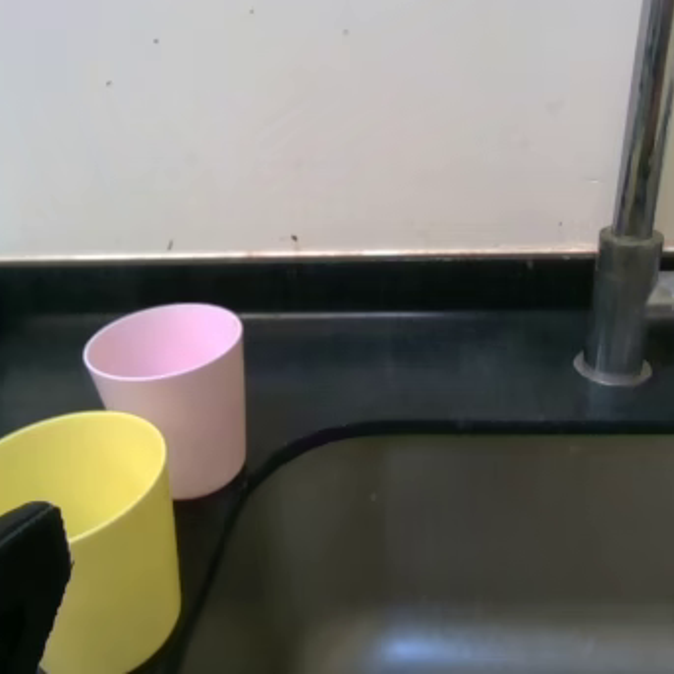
Reading the image from its right edge, does the pink cup near (160, 392) come later than the faucet near (641, 293)?
Yes.
Which way should the camera turn, left or right, for the pink cup near (160, 392) to leave the frame before whatever is at the centre of the current view does?
Right.
